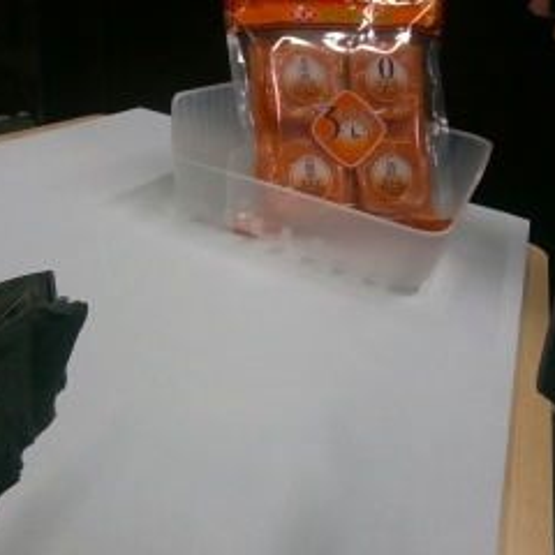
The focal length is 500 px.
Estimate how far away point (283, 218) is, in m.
0.38
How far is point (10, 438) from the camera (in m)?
0.08
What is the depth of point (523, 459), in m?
0.26
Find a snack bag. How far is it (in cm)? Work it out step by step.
Pixel: (338, 82)
Endpoints: (246, 118), (443, 112)
Apparent size = √((443 - 246)² + (118 - 112)²) = 197 px
Actual size ≈ 15.4 cm
Distance = focal length × actual size / apparent size = 500 × 15.4 / 197 = 39.1 cm
